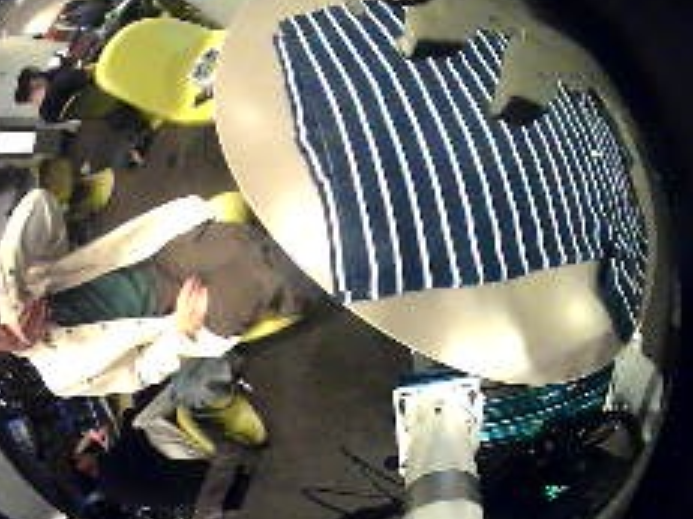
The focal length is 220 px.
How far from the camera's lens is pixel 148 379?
17.38 inches

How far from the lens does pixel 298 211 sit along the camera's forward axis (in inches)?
10.74

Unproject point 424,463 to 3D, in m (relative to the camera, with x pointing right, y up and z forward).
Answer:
(0.108, -0.221, 0.194)

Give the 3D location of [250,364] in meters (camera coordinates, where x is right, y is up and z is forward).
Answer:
(-0.554, -0.627, 1.158)

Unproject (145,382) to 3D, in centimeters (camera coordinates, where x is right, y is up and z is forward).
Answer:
(-61.0, -37.2, 44.0)

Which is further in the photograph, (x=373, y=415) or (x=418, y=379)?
(x=373, y=415)

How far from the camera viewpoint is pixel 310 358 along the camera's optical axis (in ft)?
3.566

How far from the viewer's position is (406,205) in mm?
244

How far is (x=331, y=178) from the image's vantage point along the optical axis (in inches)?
10.06

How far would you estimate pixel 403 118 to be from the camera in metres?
0.239

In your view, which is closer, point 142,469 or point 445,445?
point 445,445

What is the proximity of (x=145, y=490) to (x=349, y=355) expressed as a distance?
1.145 metres

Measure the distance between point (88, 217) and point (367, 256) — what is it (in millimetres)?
3375

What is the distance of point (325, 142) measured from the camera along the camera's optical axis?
25.1 cm

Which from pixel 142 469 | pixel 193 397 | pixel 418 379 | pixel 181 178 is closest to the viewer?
pixel 418 379

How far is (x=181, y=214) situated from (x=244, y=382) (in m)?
1.083

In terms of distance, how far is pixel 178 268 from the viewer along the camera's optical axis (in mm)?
496

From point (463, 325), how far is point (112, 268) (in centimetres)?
80.5

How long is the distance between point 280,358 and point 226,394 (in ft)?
1.318

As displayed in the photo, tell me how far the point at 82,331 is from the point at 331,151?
2.338ft

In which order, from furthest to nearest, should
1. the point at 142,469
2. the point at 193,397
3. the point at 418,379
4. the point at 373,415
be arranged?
the point at 373,415
the point at 193,397
the point at 142,469
the point at 418,379

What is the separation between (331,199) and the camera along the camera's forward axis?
0.260 metres

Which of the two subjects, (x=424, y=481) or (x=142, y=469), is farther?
(x=142, y=469)
